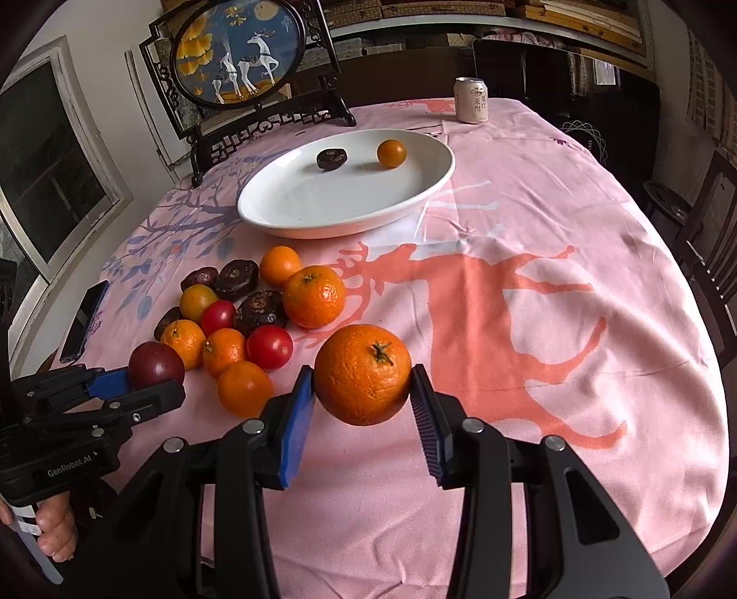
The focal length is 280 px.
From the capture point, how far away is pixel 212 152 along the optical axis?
1.769ft

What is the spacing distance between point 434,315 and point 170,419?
214 millimetres

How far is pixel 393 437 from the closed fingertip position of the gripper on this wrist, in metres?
0.04

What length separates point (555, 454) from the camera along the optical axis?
57mm

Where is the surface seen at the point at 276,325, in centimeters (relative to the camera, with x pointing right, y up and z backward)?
(-6.0, -1.7, -18.4)

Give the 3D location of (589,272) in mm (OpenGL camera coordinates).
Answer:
(180, 24, -174)

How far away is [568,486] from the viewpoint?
4.9 centimetres

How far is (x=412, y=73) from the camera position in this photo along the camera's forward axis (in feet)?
2.93

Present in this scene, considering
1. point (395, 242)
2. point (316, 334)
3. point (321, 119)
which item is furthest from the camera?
point (321, 119)

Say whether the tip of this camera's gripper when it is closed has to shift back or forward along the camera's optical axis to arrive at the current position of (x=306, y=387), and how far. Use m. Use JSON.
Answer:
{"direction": "back", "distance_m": 0.022}

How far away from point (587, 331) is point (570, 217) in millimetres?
134

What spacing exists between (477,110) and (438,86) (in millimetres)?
755

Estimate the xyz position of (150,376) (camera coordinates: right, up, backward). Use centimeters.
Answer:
(-12.5, -4.4, -12.7)

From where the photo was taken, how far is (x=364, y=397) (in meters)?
0.11

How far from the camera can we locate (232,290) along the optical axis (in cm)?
22.7

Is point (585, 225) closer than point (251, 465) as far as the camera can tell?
No

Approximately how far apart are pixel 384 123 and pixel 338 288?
1.510 ft

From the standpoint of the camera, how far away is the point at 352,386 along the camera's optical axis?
4.25 inches

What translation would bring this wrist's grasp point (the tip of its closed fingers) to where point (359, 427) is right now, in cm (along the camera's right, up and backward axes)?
(-0.5, -3.5, -2.1)

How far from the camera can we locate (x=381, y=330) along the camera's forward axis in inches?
4.86

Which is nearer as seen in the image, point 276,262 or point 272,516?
point 272,516

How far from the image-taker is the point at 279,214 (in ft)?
1.00

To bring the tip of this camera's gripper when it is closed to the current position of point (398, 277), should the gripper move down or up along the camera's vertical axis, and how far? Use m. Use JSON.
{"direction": "up", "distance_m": 0.055}

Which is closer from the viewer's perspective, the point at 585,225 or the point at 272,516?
the point at 272,516

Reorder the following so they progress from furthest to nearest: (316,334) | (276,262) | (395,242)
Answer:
(395,242) → (276,262) → (316,334)

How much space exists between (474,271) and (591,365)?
11.1 cm

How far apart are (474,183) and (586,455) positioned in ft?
0.93
